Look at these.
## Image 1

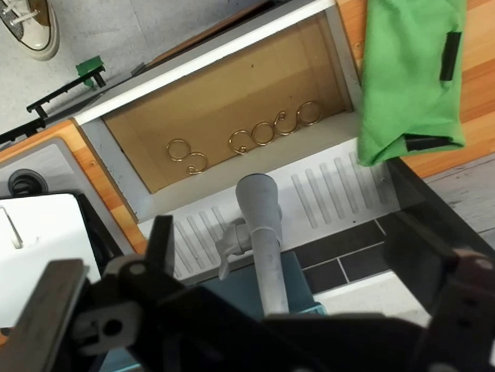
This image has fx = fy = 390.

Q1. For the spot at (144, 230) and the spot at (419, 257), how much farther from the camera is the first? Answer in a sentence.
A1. Relative to the camera, the spot at (144, 230) is deeper than the spot at (419, 257) by 16.1 inches.

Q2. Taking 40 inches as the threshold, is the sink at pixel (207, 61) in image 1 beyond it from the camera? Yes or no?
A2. no

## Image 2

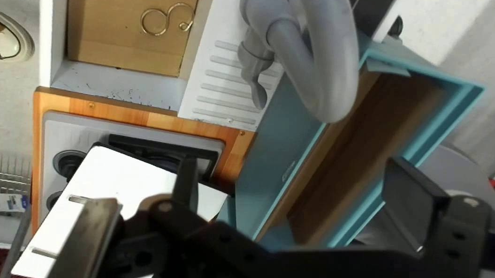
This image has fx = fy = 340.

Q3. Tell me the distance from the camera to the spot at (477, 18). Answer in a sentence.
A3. Seen from the camera, the spot at (477, 18) lies at a depth of 45.7 inches.

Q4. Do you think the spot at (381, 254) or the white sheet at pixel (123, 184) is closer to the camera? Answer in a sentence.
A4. The nearer to the camera, of the spot at (381, 254) and the white sheet at pixel (123, 184), is the spot at (381, 254).

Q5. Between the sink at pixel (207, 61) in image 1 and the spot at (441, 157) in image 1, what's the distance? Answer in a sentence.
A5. The spot at (441, 157) in image 1 lies at a distance from the sink at pixel (207, 61) in image 1 of about 11.6 inches.

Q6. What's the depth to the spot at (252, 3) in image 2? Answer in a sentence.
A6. The depth at the spot at (252, 3) in image 2 is 13.4 inches.

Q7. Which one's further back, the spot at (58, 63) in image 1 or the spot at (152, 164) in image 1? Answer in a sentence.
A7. Of the spot at (58, 63) in image 1 and the spot at (152, 164) in image 1, the one farther from the camera is the spot at (58, 63) in image 1.

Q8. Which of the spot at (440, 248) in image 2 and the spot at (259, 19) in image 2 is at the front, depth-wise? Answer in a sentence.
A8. Of the spot at (259, 19) in image 2 and the spot at (440, 248) in image 2, the one nearer the lens is the spot at (440, 248) in image 2.

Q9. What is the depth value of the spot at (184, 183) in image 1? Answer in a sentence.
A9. Along the camera's viewing axis, the spot at (184, 183) in image 1 is 24.0 inches out.

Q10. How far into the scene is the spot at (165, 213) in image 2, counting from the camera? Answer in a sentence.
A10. The depth at the spot at (165, 213) in image 2 is 4.3 inches.

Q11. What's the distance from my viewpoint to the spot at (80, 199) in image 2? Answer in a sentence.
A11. The spot at (80, 199) in image 2 sits 17.6 inches from the camera.

